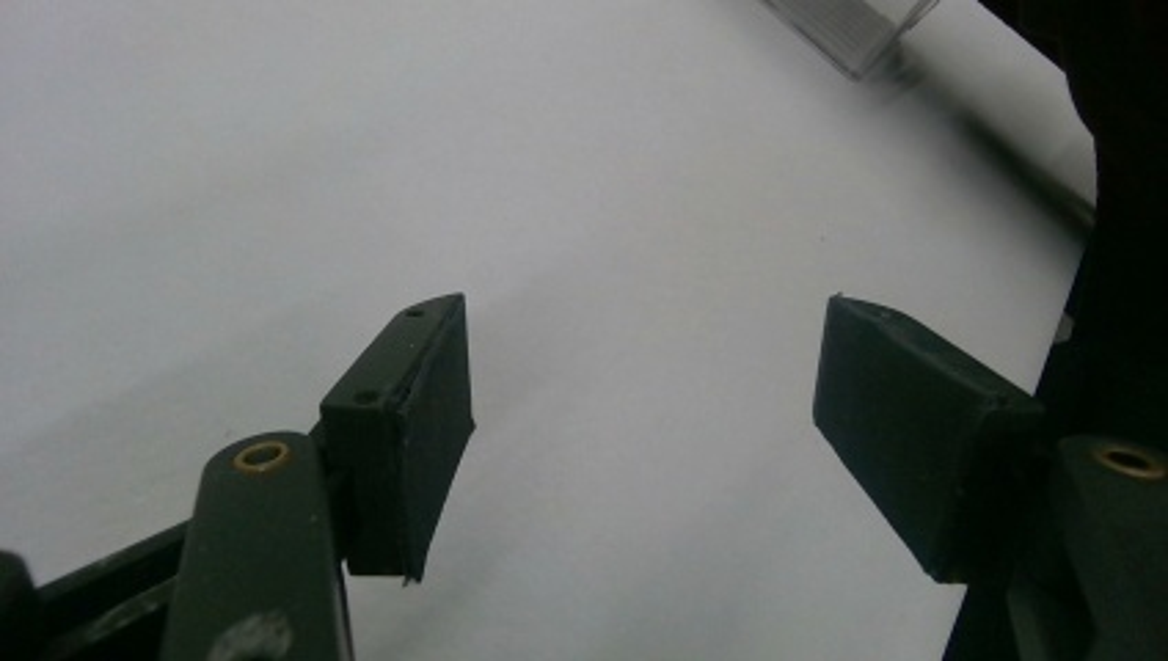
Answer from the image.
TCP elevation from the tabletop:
70 millimetres
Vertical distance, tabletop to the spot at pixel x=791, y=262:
0 millimetres
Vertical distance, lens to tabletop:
160 millimetres
